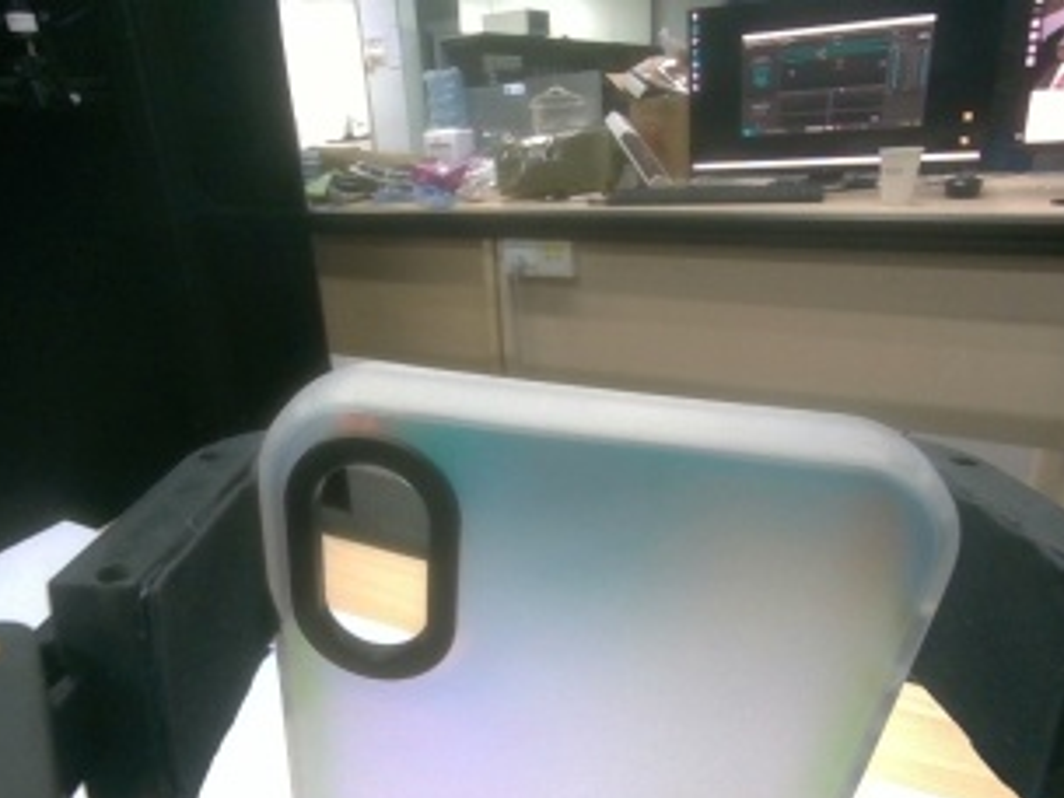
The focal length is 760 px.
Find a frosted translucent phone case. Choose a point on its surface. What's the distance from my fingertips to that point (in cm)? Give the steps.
Where the fingertips would meet: pixel (563, 479), depth ≈ 11.2 cm
Frosted translucent phone case: pixel (642, 691), depth ≈ 8.6 cm
Forward = object depth - fingertip depth = 8.6 - 11.2 = -2.6 cm
Right of the fingertips ≈ 0.7 cm
Down from the fingertips ≈ 2.2 cm
Straight-line distance = sqrt(forward^2 + right^2 + down^2) = sqrt((-2.6)^2 + 0.7^2 + 2.2^2) = 3.5 cm
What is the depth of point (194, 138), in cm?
142.3
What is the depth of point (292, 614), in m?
0.086
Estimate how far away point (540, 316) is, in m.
1.780
